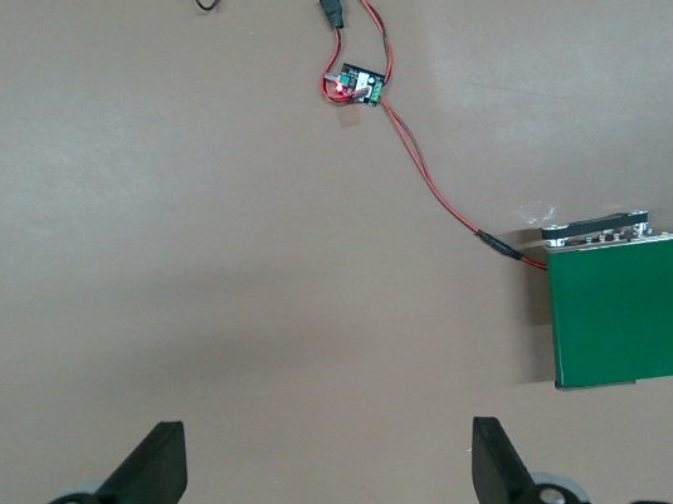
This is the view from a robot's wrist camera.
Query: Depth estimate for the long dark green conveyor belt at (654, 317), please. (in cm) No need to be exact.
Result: 49 cm
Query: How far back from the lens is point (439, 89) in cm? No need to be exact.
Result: 54 cm
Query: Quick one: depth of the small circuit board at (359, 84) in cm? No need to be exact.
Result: 54 cm
